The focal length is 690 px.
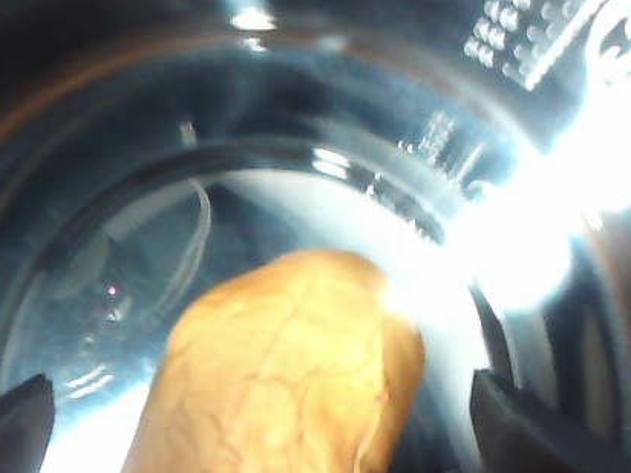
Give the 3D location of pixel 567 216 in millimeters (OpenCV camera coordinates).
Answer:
(57, -5, 164)

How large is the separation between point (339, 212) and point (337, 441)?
9.0 cm

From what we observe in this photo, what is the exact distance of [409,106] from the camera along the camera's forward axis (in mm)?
178

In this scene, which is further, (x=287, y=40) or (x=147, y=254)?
(x=147, y=254)

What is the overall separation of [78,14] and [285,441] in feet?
0.357

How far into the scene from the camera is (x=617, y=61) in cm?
13.4

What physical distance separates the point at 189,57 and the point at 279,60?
0.023 meters

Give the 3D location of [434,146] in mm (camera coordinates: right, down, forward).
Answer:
(31, -23, 182)

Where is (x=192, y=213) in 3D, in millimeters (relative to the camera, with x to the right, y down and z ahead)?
(-35, -7, 196)

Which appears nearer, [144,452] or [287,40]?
[144,452]

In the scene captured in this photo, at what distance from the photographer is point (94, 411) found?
184 mm

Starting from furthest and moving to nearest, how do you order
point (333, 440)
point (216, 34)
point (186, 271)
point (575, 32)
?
point (186, 271)
point (216, 34)
point (575, 32)
point (333, 440)

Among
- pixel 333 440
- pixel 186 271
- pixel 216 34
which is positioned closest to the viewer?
pixel 333 440

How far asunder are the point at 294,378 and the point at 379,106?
0.089m

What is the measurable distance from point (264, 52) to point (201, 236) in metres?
0.054

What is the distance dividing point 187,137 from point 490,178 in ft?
0.268

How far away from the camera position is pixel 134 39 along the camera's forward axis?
0.557ft

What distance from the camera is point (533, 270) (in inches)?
6.95

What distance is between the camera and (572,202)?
162 millimetres

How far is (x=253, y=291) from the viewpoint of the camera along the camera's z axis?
125 millimetres

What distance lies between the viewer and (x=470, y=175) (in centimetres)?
18.0

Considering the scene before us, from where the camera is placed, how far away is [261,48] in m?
0.176

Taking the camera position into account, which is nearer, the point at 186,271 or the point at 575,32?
the point at 575,32
